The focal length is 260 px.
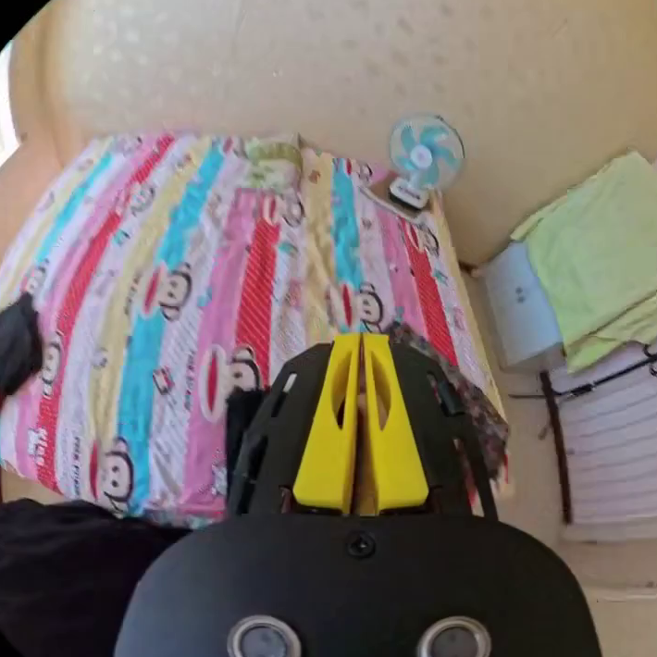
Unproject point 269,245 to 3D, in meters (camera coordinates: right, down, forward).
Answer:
(-0.217, -0.301, 0.916)

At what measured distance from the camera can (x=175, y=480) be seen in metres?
0.523

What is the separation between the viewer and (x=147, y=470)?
51.4cm

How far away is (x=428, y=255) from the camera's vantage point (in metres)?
1.118

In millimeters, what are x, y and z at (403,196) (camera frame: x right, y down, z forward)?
(375, -688, 1215)

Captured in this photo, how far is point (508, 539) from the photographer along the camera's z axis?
3.6cm

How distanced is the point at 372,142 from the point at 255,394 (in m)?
1.370

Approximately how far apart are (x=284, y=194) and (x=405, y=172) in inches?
24.46

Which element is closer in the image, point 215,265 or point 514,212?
point 215,265

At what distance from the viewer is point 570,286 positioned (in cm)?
125.2

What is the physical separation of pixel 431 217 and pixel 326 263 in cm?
71.7

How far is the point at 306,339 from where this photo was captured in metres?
0.801

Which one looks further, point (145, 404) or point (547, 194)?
point (547, 194)

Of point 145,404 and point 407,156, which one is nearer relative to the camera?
point 145,404

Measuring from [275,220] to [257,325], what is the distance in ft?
1.497

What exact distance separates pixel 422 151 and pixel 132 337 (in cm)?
130.8

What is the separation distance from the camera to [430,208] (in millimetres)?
1274

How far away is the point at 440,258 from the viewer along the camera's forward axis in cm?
113.3

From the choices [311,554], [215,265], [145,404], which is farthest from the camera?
[215,265]

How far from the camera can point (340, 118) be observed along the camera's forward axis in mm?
1094

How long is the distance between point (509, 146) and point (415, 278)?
3.475ft

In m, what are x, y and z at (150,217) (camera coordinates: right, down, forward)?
(-0.699, -0.432, 0.838)

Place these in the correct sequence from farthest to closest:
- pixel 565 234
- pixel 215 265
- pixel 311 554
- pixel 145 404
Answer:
pixel 565 234 → pixel 215 265 → pixel 145 404 → pixel 311 554
